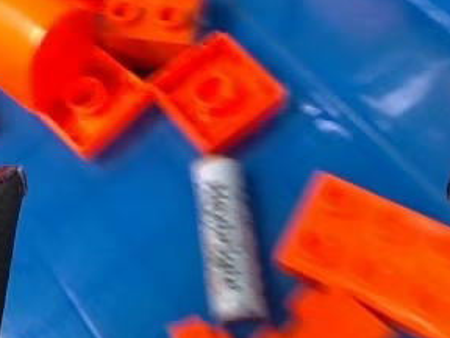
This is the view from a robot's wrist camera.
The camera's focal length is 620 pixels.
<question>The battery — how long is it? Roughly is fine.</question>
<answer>2 inches</answer>
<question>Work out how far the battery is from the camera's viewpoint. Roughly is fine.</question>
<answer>7 inches</answer>
